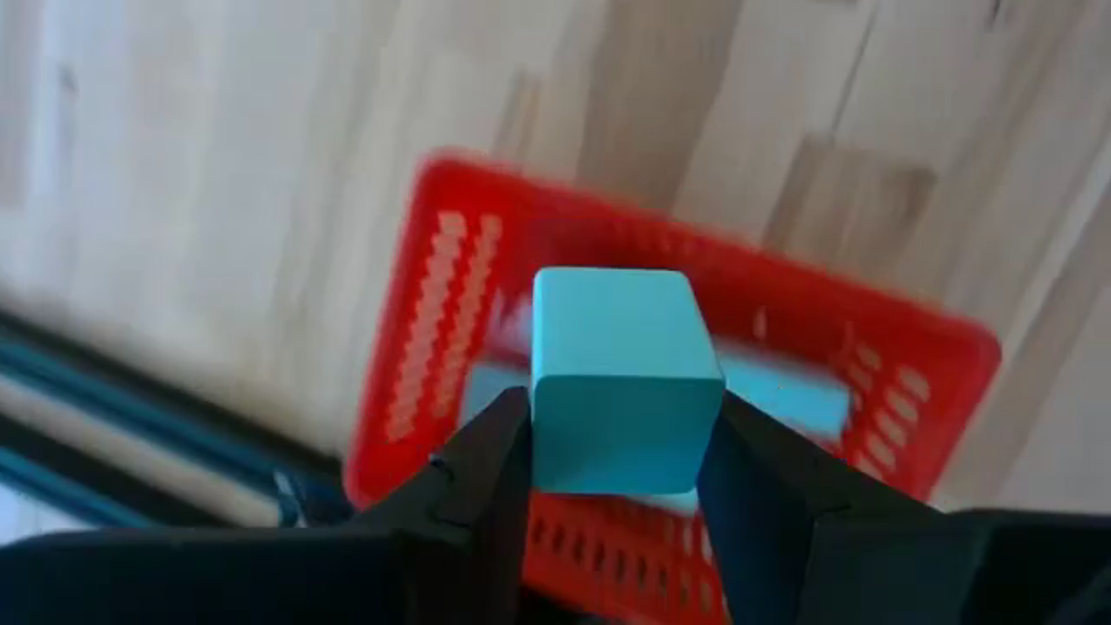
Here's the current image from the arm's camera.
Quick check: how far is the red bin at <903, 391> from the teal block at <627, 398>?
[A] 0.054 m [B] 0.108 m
B
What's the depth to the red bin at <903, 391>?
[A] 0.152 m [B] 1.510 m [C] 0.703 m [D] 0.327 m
A
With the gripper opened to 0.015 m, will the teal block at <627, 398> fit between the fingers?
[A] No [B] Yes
A
